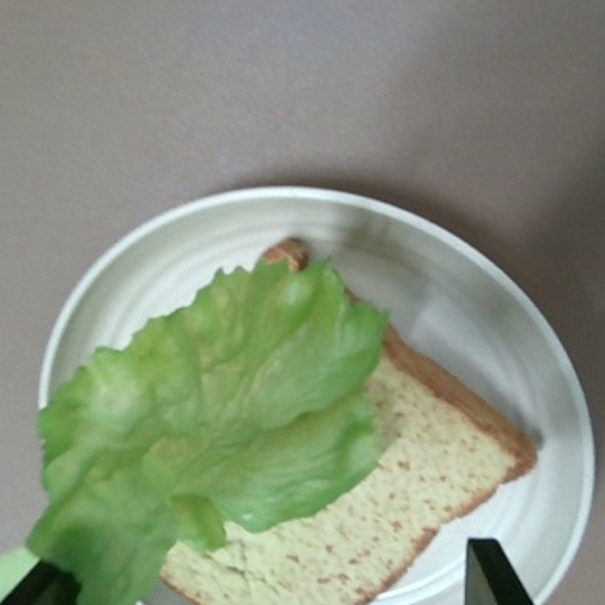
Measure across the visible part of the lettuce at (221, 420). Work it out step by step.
Physical size ≈ 9.5 cm
Endpoints: (27, 543), (386, 317)
Apparent size = √((386 − 27)² + (543 − 317)²) = 424 px
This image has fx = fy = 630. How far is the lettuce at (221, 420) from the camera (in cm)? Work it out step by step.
Depth = focal length × physical size ÷ apparent size = 630 × 9.5 ÷ 424 = 14.1 cm
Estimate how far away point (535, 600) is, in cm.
22.2
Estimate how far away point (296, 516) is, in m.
0.154
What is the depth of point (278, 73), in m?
0.207
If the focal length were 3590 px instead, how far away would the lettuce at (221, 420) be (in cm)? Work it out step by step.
Depth = focal length × physical size ÷ apparent size = 3590 × 9.5 ÷ 424 = 80.4 cm
